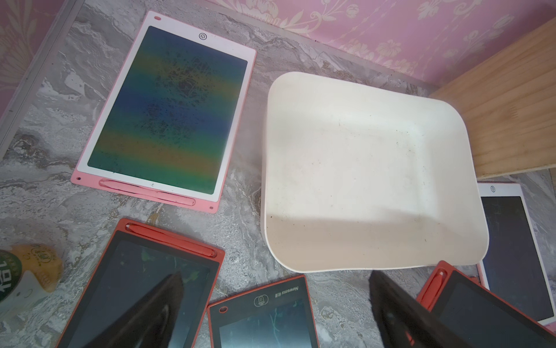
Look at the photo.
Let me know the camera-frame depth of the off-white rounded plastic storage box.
About 35.1 cm

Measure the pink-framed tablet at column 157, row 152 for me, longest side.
About 28.3 cm

